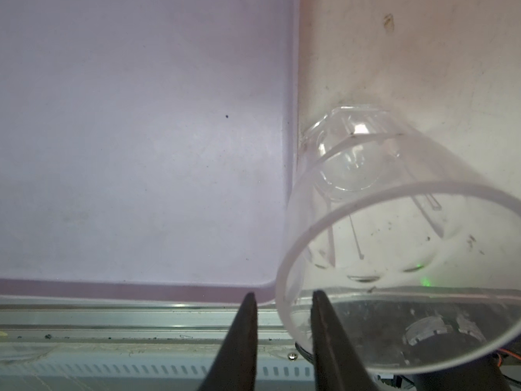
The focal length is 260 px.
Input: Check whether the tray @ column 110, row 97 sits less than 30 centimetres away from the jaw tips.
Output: Yes
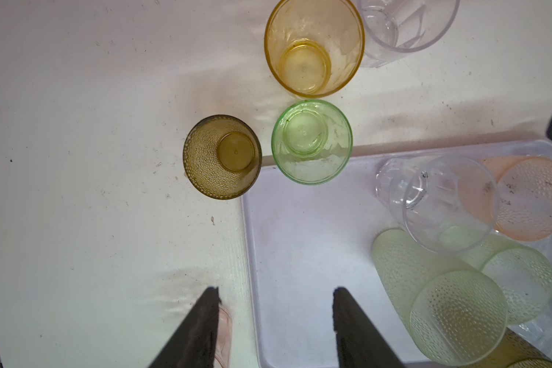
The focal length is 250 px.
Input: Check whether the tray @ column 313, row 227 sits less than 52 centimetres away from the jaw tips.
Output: Yes
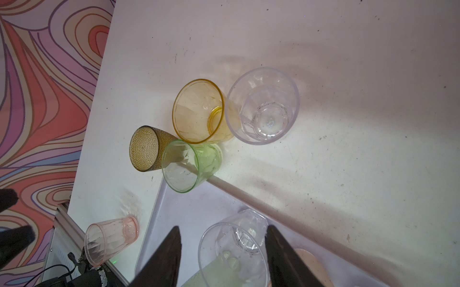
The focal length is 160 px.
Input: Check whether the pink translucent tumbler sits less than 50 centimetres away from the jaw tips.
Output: Yes
